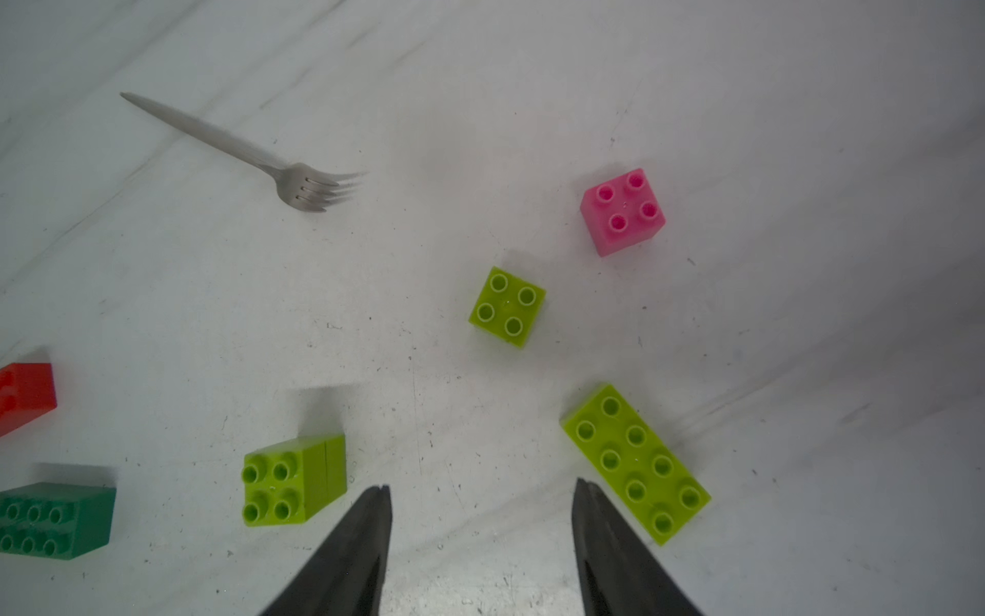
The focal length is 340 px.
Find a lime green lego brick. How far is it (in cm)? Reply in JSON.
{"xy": [654, 484], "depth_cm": 16.1}
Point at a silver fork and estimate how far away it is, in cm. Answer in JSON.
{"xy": [309, 189], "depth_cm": 23.4}
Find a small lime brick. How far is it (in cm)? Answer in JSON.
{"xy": [292, 476], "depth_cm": 16.3}
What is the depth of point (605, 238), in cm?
18.2
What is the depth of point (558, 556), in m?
0.18
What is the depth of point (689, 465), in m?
0.18
